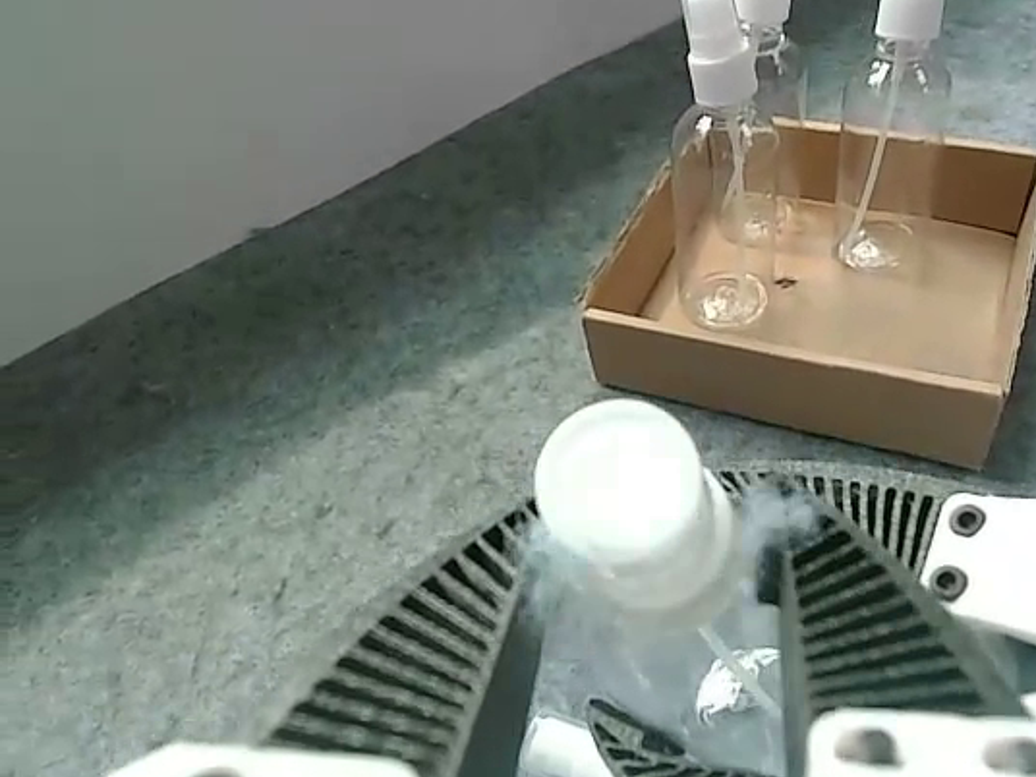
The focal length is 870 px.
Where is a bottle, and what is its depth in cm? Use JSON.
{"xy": [895, 103], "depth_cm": 33.9}
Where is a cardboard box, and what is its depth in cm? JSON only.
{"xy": [920, 345], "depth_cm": 35.9}
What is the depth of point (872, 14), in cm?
57.0
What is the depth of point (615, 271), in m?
0.360
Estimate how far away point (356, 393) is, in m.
0.375
